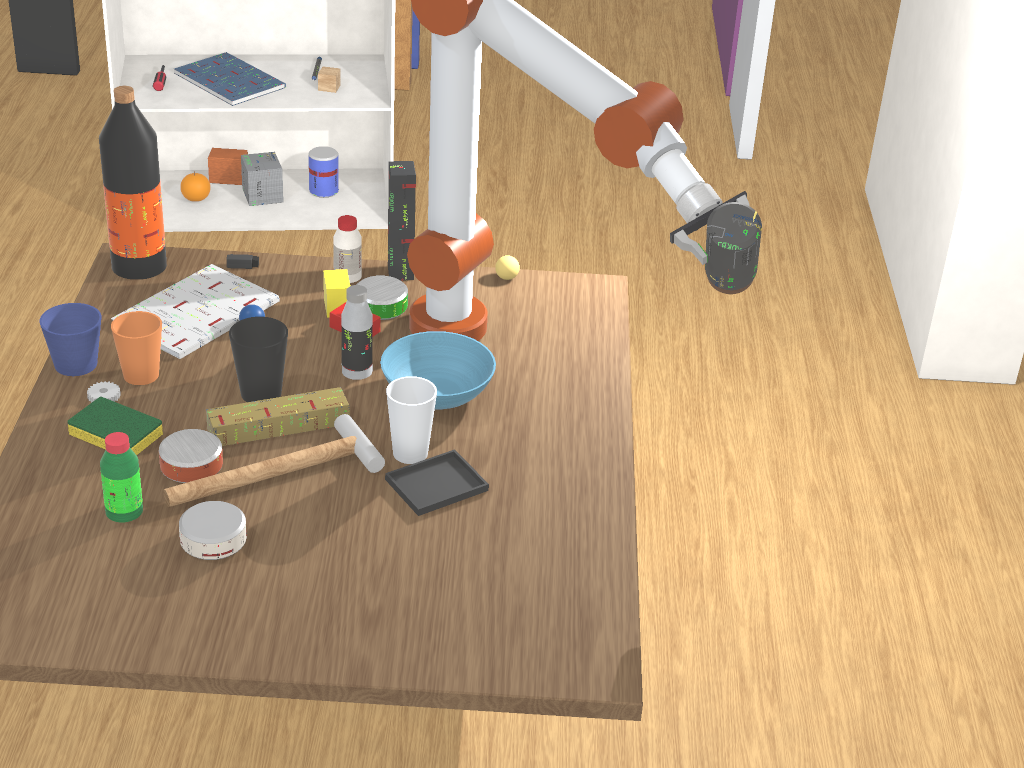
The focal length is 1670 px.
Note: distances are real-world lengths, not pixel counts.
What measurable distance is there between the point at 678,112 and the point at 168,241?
194.0cm

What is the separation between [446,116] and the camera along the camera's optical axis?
2.367m

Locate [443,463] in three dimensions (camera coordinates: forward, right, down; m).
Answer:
(2.322, -0.095, 0.111)

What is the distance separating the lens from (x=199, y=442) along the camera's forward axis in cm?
228.0

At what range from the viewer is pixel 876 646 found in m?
2.961

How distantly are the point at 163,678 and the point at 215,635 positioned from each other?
0.280ft

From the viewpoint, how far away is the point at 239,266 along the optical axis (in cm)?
272.2

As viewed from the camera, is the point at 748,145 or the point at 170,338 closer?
the point at 170,338

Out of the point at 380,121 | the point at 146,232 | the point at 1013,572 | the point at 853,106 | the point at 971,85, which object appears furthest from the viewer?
the point at 853,106

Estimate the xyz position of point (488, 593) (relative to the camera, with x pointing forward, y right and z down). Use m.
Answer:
(2.111, -0.030, 0.265)

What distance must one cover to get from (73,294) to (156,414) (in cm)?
149.2

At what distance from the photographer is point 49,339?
95.02 inches

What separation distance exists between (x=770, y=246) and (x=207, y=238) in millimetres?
1374

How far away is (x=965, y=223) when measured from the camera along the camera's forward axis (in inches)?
135.51

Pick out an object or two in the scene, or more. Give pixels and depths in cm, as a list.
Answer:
- box (401,217): 265.3 cm
- can (190,455): 225.6 cm

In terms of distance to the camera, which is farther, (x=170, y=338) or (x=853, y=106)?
(x=853, y=106)

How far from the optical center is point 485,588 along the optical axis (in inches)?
83.40

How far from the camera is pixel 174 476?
225.4 centimetres
